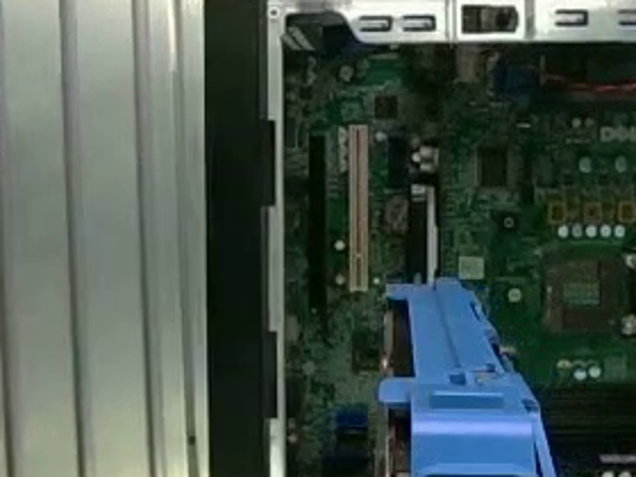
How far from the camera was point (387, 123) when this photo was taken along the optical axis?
465mm

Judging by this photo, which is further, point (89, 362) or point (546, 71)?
point (89, 362)

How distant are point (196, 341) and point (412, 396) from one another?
0.37 m

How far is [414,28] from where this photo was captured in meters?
0.31

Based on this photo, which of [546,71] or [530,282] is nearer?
[546,71]

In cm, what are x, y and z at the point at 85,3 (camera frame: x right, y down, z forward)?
(-12.6, -12.8, 49.5)

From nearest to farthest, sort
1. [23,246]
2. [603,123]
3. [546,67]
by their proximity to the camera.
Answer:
[546,67]
[603,123]
[23,246]

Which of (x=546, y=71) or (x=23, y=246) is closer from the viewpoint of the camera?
(x=546, y=71)

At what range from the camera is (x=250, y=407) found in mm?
327

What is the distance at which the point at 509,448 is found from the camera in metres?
0.13

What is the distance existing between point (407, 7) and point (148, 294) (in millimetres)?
259

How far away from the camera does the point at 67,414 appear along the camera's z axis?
51.7 centimetres

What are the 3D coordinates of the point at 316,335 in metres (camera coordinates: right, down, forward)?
(0.000, 0.050, 0.478)

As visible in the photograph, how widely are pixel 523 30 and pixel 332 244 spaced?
19.3 cm

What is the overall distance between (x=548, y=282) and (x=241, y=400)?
205 millimetres

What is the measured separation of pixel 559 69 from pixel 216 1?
0.414 feet

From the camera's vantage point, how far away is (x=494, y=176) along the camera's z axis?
18.19 inches

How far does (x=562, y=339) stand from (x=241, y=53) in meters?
0.25

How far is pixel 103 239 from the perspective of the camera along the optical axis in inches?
19.93

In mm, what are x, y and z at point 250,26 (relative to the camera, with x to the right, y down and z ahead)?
(-23, -74, 314)

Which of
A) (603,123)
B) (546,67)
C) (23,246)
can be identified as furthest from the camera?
(23,246)

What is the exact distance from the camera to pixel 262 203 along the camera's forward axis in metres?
0.32

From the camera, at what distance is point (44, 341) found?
20.27 inches
